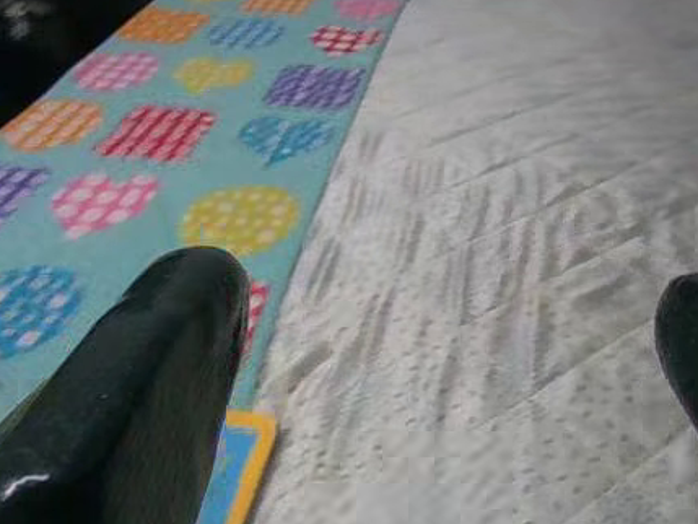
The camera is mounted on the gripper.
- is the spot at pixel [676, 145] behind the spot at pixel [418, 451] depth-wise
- Yes
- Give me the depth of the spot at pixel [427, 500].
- Its depth is about 49.0 cm.
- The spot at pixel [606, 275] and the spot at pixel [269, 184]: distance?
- I get 40.8 cm.
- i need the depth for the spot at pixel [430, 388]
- Close to 56.9 cm.
